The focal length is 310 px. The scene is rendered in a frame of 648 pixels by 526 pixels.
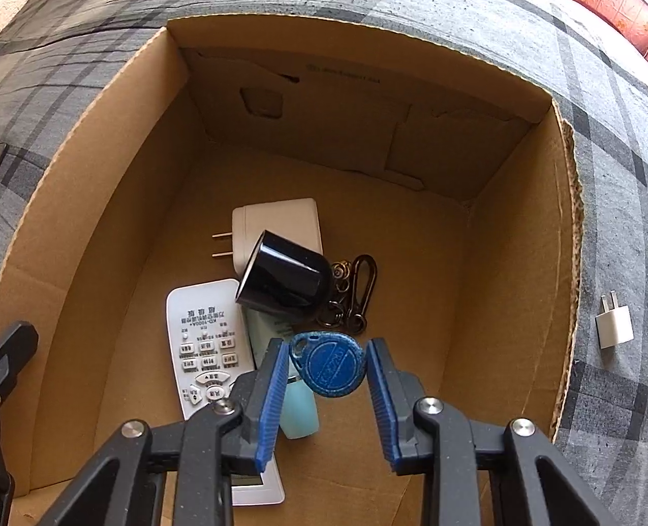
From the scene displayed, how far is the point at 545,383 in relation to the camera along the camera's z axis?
78mm

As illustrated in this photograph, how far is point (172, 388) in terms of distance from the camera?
169mm

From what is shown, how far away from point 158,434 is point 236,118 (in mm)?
194

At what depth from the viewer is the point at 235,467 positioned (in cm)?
6.5

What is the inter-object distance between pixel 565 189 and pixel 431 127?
0.086 metres

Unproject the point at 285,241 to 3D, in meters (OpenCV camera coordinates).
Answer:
(-0.018, -0.010, 0.142)

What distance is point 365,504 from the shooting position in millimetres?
149

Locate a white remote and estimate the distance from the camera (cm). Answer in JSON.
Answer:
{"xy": [203, 347], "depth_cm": 15.4}

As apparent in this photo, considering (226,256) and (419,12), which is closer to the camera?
(226,256)

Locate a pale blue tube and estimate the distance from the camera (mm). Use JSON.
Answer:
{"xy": [300, 412], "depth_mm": 148}

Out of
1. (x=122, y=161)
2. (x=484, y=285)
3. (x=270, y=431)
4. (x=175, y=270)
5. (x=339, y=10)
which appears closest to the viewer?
(x=270, y=431)

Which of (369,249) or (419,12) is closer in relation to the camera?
(369,249)

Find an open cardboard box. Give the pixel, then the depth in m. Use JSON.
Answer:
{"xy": [95, 198], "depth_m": 0.121}

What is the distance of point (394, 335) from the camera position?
0.594 feet

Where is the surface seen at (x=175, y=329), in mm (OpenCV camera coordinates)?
(-82, 37, 157)

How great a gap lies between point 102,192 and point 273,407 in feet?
0.423

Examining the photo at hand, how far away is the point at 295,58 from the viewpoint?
13.8cm

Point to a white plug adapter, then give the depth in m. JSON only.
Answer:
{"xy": [282, 224], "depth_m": 0.173}

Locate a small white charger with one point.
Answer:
(614,326)

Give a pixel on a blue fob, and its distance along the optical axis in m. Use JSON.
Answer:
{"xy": [334, 364], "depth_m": 0.117}

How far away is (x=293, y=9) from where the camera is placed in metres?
0.284

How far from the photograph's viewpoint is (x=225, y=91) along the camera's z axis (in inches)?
6.74

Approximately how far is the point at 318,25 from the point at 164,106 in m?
0.095
